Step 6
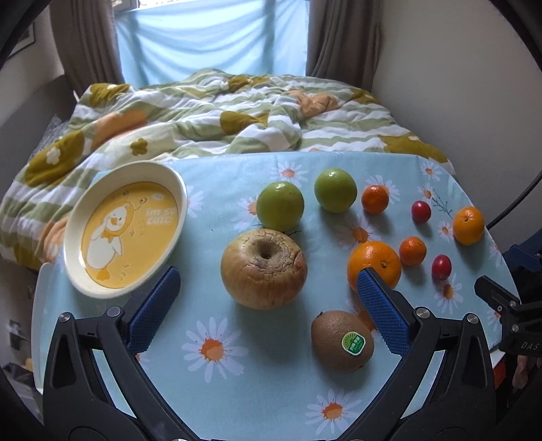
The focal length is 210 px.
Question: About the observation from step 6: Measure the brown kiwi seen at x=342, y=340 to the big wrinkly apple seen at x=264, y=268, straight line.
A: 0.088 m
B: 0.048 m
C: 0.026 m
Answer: A

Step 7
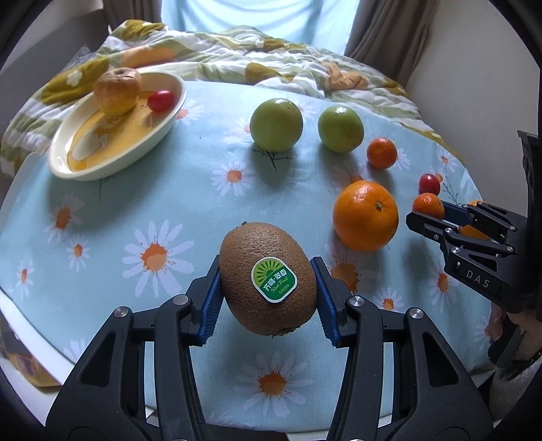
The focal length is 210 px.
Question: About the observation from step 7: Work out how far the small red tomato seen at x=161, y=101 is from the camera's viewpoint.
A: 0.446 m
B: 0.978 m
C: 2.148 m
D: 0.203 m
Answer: D

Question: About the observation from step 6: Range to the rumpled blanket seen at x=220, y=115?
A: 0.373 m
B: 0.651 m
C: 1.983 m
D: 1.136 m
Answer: B

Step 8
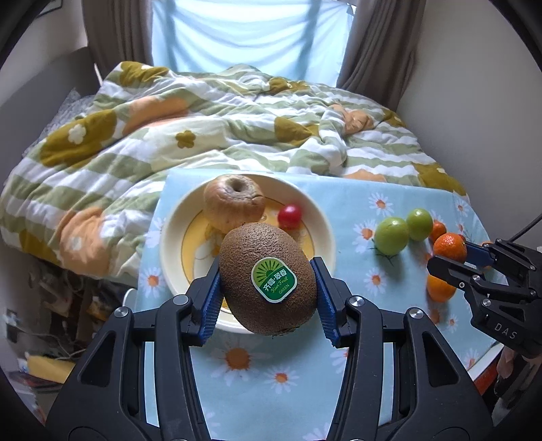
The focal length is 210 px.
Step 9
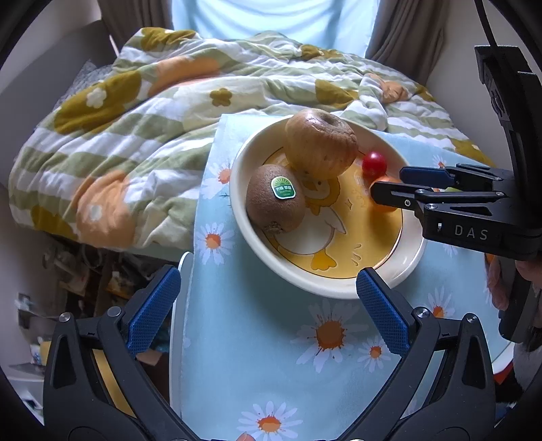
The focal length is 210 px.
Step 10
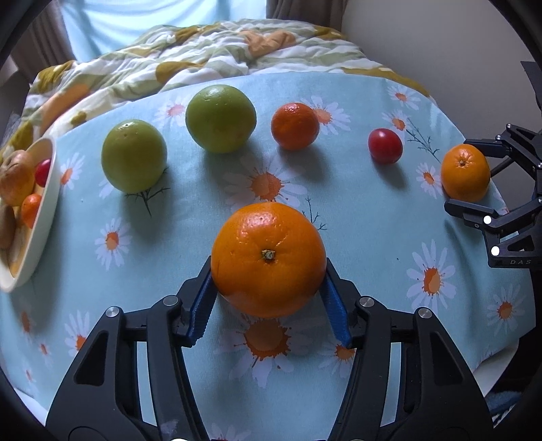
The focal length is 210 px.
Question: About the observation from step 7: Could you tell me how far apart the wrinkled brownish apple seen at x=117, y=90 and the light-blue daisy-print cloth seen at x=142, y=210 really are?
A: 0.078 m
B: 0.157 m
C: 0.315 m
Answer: B

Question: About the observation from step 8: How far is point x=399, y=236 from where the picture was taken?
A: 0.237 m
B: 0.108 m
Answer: A

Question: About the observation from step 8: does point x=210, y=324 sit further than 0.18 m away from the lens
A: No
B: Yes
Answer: A

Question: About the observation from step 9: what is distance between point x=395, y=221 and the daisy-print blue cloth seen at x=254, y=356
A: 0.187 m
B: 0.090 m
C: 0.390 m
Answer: A

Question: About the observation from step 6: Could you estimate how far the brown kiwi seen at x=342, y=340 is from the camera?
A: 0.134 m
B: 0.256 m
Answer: A

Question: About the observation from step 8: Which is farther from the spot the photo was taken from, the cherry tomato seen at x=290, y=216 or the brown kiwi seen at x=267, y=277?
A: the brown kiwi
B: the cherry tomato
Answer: B

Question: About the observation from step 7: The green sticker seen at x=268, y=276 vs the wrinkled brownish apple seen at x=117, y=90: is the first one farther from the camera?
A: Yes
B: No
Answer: B

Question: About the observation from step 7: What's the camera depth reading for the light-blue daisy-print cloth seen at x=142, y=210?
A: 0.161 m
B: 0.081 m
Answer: A

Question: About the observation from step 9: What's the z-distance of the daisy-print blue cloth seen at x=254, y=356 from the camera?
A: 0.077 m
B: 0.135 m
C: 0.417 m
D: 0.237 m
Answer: B

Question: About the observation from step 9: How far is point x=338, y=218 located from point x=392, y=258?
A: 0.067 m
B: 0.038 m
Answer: A

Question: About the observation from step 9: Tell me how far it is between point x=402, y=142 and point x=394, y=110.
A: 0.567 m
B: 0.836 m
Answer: A

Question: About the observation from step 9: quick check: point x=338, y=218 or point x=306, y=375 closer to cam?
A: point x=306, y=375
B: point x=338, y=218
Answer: A

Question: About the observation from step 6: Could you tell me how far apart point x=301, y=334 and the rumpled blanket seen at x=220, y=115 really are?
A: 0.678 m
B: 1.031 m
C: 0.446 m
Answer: A

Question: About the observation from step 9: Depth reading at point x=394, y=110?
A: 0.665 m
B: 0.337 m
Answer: A

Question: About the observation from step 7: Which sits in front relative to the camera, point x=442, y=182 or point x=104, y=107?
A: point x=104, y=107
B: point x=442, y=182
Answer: A

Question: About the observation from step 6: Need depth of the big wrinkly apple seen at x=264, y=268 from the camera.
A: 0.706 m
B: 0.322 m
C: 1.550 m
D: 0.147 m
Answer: D

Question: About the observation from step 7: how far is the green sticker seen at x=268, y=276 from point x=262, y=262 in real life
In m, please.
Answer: 0.008 m

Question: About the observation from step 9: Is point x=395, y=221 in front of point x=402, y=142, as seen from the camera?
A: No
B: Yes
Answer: B

